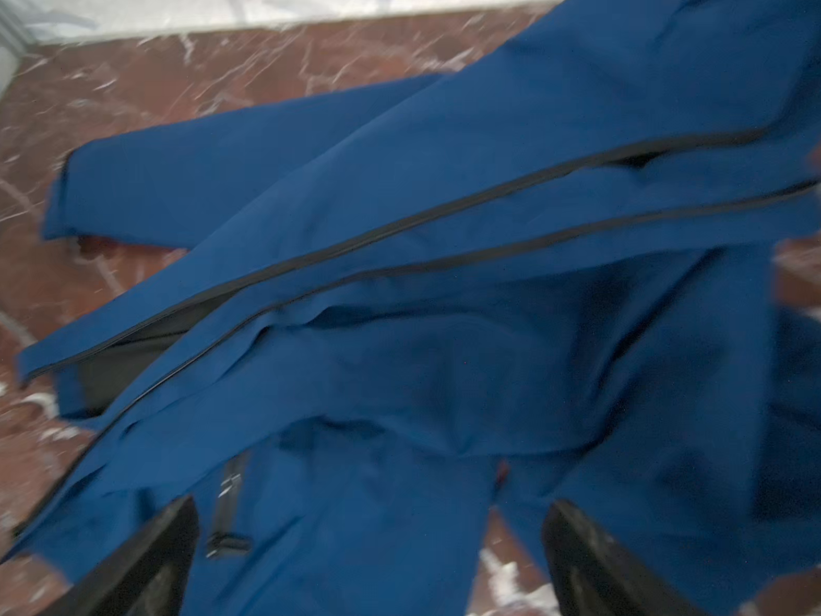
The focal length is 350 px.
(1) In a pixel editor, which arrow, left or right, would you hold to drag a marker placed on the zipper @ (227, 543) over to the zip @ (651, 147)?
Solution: right
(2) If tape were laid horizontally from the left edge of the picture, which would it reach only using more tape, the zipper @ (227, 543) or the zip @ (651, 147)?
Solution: the zip
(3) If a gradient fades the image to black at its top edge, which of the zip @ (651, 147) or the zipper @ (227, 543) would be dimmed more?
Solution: the zip
